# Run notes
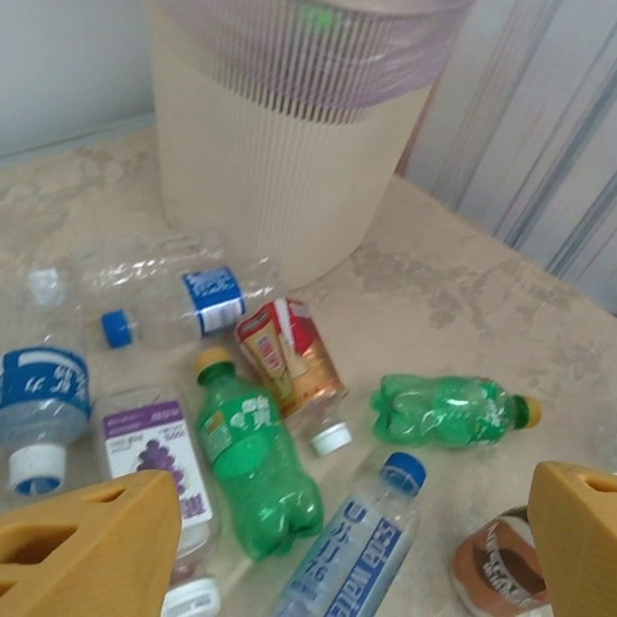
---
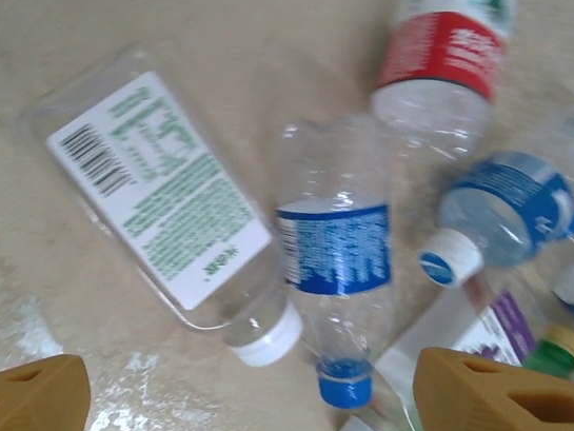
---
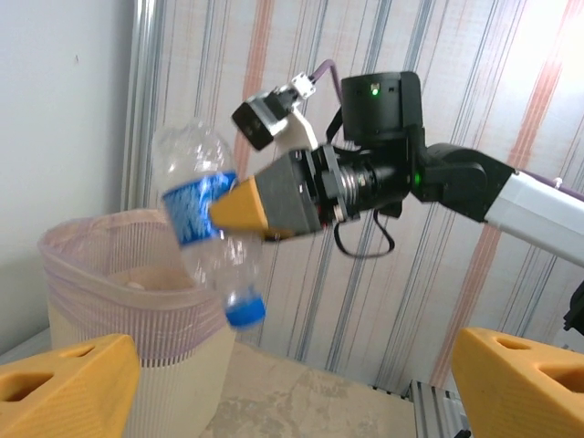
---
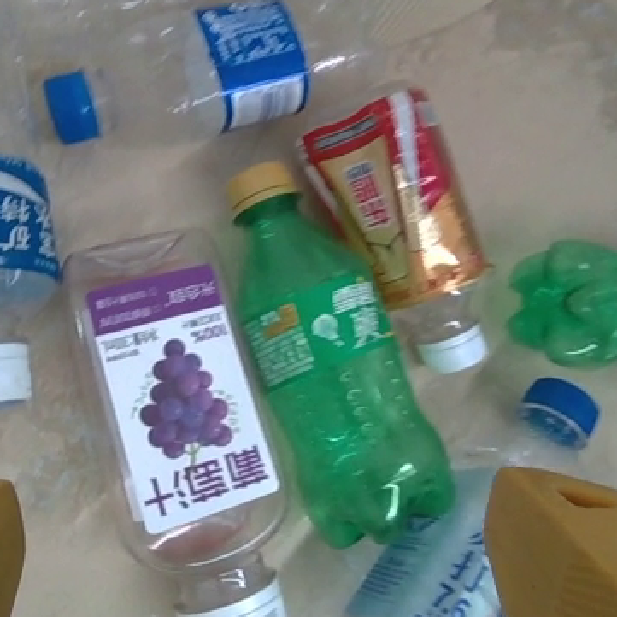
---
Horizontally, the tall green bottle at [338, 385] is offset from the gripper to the right.
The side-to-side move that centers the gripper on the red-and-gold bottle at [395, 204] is 6.3 centimeters to the right.
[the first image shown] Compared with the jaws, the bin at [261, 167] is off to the left.
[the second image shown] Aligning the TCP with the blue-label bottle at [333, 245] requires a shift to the right.
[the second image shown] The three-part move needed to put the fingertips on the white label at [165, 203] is 3.5 centimeters to the left, 0.1 centimeters up and 9.3 centimeters forward.
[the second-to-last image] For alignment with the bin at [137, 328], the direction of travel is left.
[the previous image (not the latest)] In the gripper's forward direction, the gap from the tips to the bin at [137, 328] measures 22.1 centimeters.
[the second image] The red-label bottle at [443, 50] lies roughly 19.3 centimeters from the fingertips.
